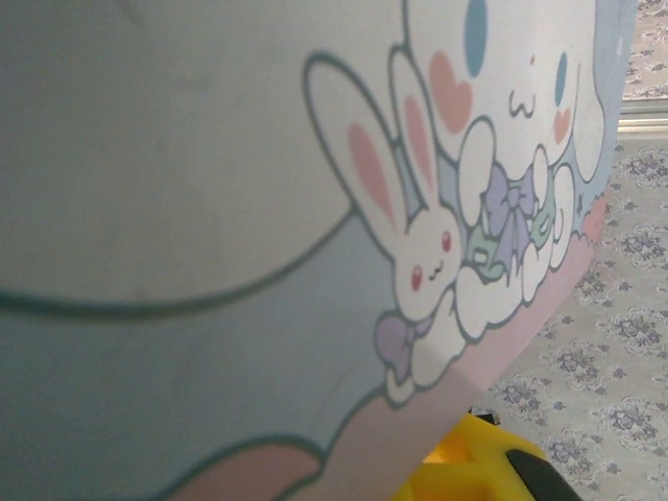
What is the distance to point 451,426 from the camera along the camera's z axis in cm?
7.0

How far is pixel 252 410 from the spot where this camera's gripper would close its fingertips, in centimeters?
4.9

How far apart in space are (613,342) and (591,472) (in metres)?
0.164

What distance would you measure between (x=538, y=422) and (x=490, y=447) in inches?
22.48

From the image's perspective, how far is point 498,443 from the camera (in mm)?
63

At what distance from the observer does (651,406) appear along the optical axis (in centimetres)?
50.1

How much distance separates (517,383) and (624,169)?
1.131ft

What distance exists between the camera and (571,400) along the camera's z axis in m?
0.534

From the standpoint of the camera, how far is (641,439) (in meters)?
0.495

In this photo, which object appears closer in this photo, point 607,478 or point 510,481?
point 510,481

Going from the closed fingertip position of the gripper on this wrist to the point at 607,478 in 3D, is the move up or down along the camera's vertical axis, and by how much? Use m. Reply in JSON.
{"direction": "down", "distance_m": 0.243}

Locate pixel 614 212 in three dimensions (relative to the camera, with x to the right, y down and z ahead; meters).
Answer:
(0.392, -0.055, 0.577)

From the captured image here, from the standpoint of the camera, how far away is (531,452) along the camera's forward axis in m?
0.061

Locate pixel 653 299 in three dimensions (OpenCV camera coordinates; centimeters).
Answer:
(41.3, 6.3, 53.1)

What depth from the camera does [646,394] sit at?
0.506 metres

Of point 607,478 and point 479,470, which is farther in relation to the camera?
point 607,478

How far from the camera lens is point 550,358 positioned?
0.558m

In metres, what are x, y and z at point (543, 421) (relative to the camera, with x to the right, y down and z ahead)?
(0.271, 0.226, 0.539)

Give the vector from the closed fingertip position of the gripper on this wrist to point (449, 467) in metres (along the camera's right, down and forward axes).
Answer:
(0.015, -0.004, -0.034)

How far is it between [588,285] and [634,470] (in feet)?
0.754

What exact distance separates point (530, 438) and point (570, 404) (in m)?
0.069

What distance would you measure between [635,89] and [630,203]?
15.6cm

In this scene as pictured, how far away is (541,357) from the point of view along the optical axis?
0.563 meters
